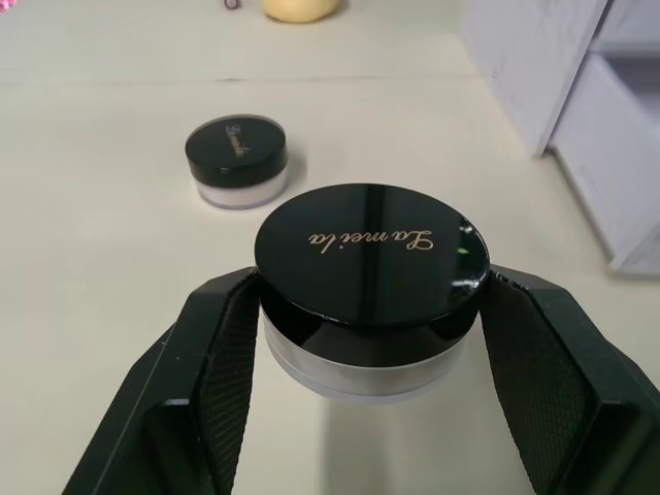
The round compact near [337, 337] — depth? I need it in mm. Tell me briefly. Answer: The depth of the round compact near [337, 337] is 74 millimetres.
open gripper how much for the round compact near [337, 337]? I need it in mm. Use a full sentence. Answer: To fit around the round compact near [337, 337], the fingers should spread 43 millimetres.
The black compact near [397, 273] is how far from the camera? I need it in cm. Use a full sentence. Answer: The black compact near [397, 273] lies at roughly 8.1 centimetres from the camera.
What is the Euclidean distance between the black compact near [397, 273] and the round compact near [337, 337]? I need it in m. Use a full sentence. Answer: In the real scene, the black compact near [397, 273] and the round compact near [337, 337] are separated by 0.018 metres, point to point.
